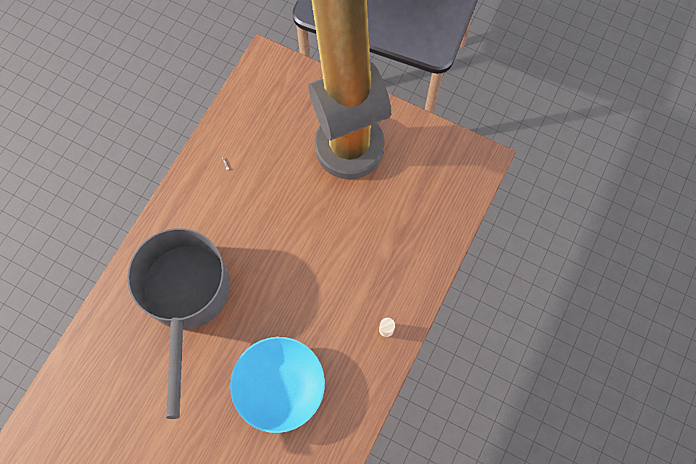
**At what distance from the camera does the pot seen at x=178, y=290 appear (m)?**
1.37

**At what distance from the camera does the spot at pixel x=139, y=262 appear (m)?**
1.32

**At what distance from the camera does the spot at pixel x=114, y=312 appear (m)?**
1.36

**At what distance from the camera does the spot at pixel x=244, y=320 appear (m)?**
1.35

